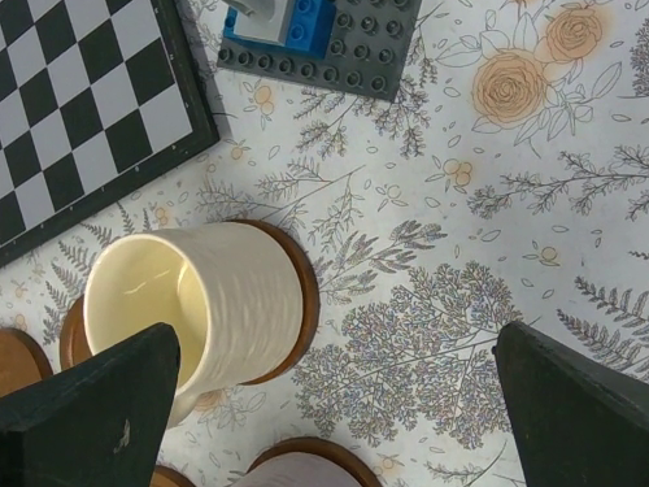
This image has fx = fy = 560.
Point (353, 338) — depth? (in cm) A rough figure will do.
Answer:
35 cm.
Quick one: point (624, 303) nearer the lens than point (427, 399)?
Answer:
Yes.
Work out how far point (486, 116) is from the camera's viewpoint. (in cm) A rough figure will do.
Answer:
31 cm.
